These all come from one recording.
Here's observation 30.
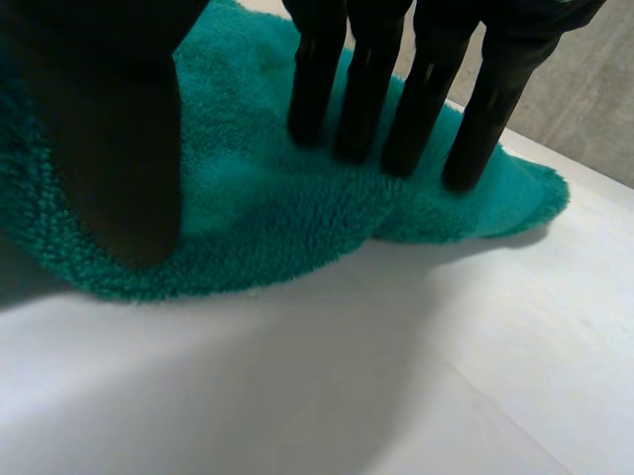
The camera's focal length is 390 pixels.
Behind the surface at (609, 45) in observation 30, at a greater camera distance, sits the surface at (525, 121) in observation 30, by 8.4 centimetres.
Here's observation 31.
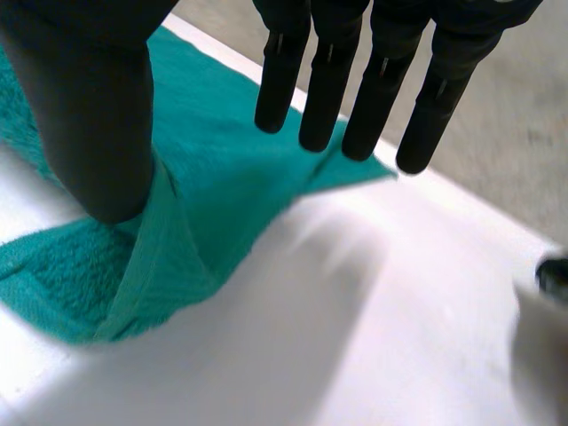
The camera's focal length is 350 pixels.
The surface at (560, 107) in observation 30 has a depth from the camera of 55.3 centimetres.
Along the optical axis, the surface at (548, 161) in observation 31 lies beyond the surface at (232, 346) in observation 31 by 32.3 centimetres.
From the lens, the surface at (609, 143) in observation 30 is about 52.1 centimetres away.
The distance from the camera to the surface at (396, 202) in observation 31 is 32.5 centimetres.
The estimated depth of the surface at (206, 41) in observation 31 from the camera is 60.6 centimetres.
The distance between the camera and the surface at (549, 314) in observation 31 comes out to 26.9 centimetres.
